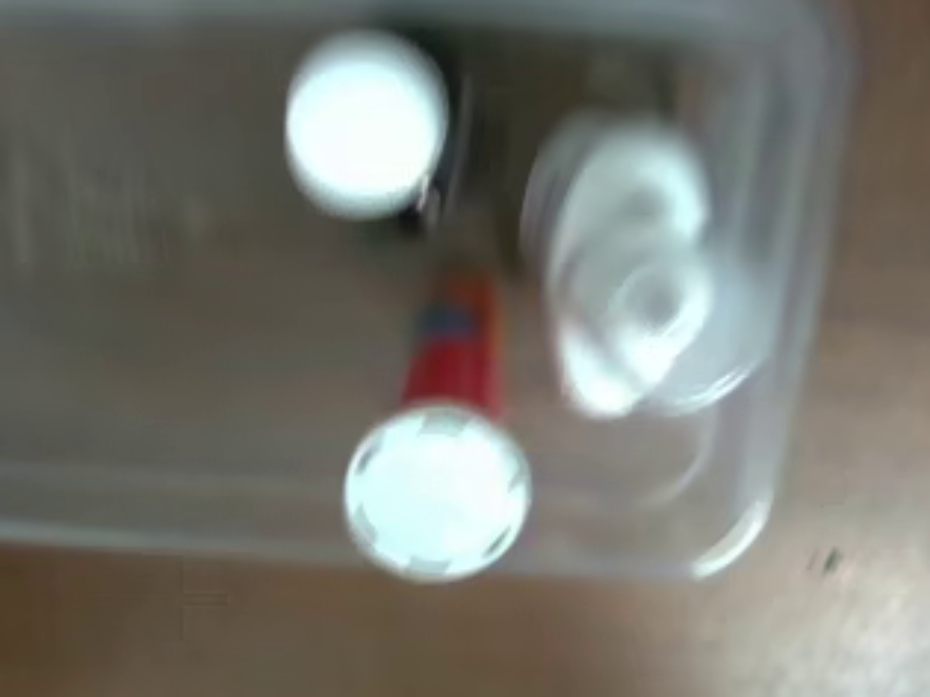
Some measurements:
[INFO] the white cap at (438, 491) width across: 3.4 centimeters
